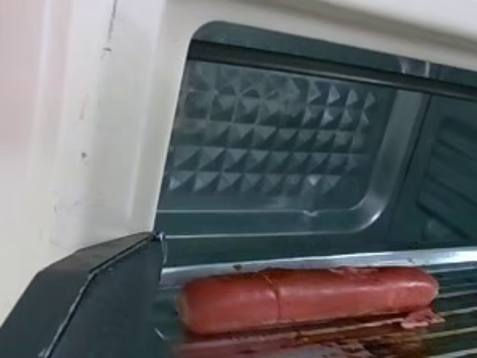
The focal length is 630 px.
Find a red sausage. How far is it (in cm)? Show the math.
Location: (274, 296)
Opposite edges: (304, 268), (310, 321)
Size in pixels = √((310 - 304)² + (321 - 268)²) = 53 px
True size ≈ 2.2 cm
Depth = focal length × true size / size in pixels = 630 × 2.2 / 53 = 26.2 cm
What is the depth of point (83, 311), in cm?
7.1
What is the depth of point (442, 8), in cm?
13.4
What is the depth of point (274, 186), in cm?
39.1
